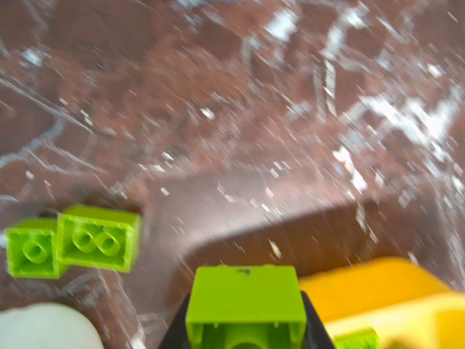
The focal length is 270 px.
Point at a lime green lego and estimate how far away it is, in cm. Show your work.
Position in the image: (246, 314)
Edges: (187, 330), (305, 330)
Apparent size = 305 - 187 = 118 px
Physical size ≈ 3.2 cm
Distance from the camera = focal length × physical size / apparent size = 270 × 3.2 / 118 = 7.3 cm
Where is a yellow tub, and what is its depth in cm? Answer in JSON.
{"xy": [386, 296], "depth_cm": 16.8}
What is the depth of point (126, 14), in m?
0.181
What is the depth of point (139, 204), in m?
0.204
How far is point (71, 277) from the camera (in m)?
0.210
